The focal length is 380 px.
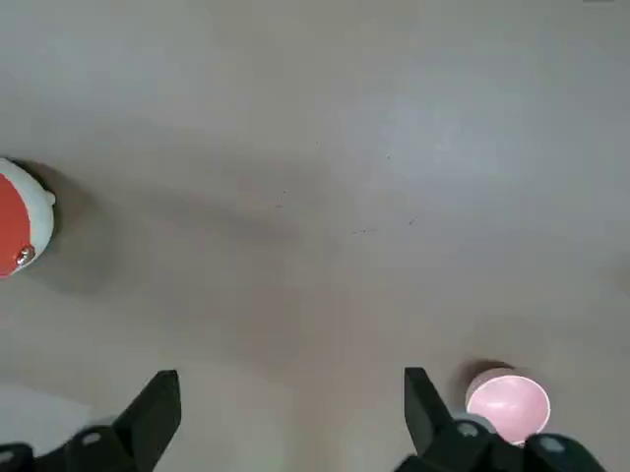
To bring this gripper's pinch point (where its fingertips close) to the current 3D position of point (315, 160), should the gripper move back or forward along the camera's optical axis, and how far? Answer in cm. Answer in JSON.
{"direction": "forward", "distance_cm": 39.4}

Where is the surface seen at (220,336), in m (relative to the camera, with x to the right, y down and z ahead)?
(-0.159, 0.163, 0.627)

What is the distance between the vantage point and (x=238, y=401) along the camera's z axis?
2.142 feet

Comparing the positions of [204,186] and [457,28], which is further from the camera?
[204,186]

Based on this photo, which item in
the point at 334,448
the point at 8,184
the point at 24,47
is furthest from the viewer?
the point at 334,448

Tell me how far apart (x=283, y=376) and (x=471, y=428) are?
1.892 ft

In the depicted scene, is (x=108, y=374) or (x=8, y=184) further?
(x=108, y=374)

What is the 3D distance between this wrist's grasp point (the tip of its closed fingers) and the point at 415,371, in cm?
5.1

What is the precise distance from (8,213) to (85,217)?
0.391 ft

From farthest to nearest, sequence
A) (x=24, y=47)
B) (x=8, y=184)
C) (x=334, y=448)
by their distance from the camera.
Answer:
(x=334, y=448) > (x=24, y=47) > (x=8, y=184)

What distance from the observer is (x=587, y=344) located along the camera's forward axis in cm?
57.9

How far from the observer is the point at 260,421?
658 mm

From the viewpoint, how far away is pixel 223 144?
55.4 cm

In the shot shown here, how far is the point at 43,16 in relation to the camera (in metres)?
0.533

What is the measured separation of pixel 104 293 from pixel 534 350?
0.694m

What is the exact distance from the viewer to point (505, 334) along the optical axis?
23.06 inches

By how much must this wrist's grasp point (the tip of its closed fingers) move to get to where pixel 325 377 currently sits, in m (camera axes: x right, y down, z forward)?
(0.023, 0.176, 0.473)

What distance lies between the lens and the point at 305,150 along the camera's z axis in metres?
0.547

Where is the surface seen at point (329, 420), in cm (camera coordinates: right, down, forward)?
(2.2, 31.2, 64.6)

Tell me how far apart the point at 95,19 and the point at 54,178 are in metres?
0.243

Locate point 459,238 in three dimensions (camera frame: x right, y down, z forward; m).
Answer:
(0.209, 0.001, 0.558)

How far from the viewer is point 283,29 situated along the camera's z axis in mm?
512

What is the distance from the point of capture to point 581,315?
0.569 m

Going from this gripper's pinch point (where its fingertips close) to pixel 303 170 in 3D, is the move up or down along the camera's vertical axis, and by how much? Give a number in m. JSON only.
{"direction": "up", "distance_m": 0.152}

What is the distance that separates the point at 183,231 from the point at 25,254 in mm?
212

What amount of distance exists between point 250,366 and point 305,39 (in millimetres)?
507

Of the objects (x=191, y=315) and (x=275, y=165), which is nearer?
(x=275, y=165)
